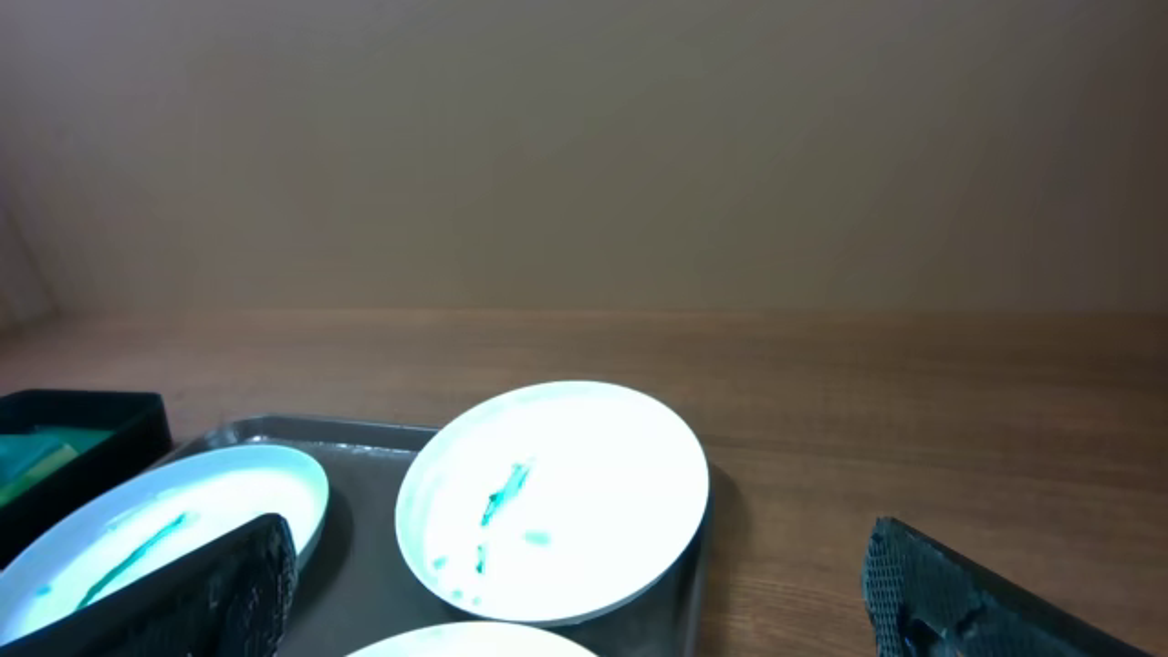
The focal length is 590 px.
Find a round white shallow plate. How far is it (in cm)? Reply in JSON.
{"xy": [553, 495], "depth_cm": 36.6}
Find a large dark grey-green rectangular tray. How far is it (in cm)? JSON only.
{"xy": [362, 603], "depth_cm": 32.0}
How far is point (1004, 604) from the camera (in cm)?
6.5
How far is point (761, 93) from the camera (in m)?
0.52
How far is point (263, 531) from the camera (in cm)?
8.6
